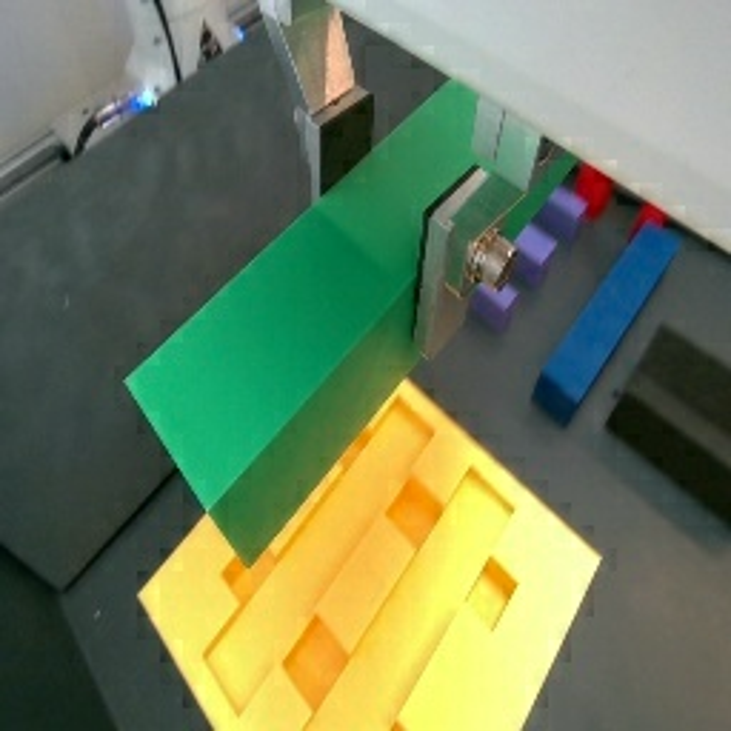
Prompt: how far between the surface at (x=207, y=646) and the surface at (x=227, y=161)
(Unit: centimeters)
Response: I'd say 31.4 centimetres.

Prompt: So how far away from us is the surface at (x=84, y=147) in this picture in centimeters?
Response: It's roughly 56.7 centimetres from the lens.

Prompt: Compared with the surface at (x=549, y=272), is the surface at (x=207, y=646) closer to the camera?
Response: Yes

